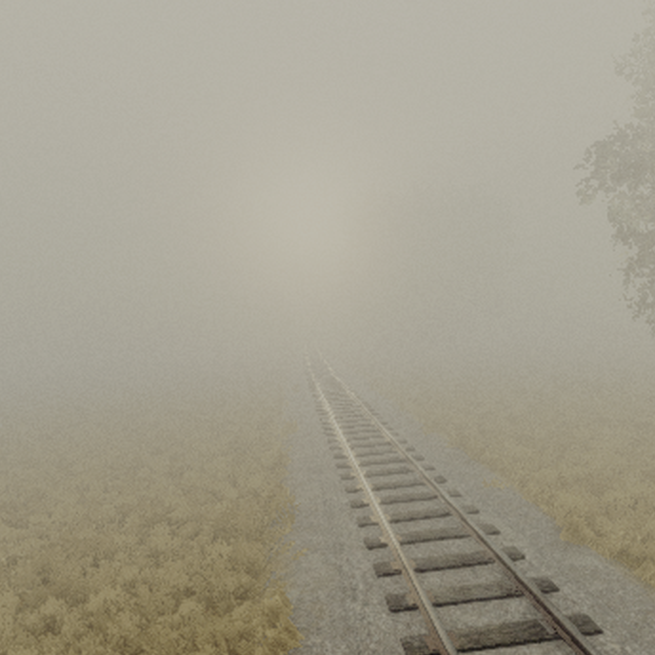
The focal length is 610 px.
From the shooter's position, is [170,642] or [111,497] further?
[111,497]

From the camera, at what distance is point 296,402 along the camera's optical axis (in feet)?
107

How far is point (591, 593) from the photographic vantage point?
8.46 metres

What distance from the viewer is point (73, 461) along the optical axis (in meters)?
23.2

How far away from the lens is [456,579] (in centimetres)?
905

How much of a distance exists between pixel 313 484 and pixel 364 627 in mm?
7920

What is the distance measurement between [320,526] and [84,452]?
44.2 ft

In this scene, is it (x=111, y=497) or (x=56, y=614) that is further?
(x=111, y=497)

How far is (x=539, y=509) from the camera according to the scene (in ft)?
41.9

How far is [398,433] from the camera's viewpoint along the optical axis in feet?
69.2

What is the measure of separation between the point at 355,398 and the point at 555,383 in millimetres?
11526

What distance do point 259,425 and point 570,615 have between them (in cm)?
1888

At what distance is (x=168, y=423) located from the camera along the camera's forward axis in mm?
30058

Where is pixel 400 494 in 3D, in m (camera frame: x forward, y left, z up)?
(13.81, -1.74, -3.95)

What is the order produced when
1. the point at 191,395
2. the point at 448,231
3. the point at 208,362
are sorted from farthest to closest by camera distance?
1. the point at 208,362
2. the point at 448,231
3. the point at 191,395

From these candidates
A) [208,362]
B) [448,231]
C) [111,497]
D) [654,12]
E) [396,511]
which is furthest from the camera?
[208,362]

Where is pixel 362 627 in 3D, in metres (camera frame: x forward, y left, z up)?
(8.02, -0.50, -4.18)

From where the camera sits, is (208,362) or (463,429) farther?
(208,362)

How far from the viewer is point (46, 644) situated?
8.89 metres

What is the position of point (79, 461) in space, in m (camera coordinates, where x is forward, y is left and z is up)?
(21.30, 8.58, -4.80)
